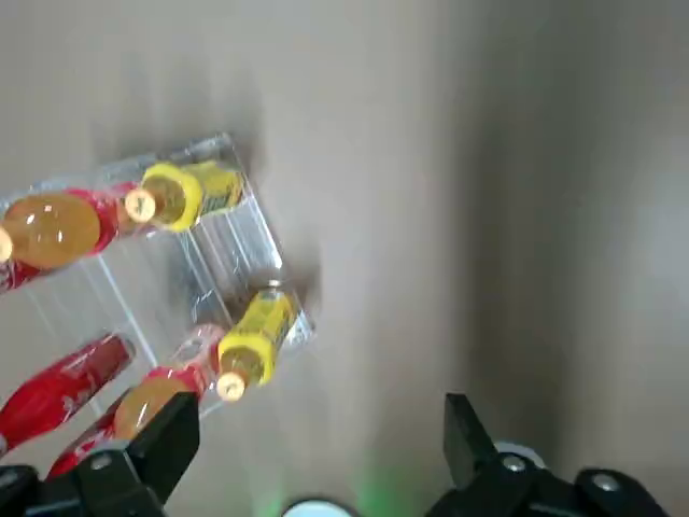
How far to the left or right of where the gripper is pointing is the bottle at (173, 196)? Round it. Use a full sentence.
In the left-right direction, the bottle at (173, 196) is displaced from the claw by 0.16 m to the left.
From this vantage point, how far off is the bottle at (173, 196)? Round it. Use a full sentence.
From the look of it, the bottle at (173, 196) is 0.40 m from the camera.
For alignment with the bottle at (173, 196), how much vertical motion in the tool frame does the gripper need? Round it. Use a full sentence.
In the gripper frame, the vertical correction needed to align with the bottle at (173, 196) is 0.08 m up.
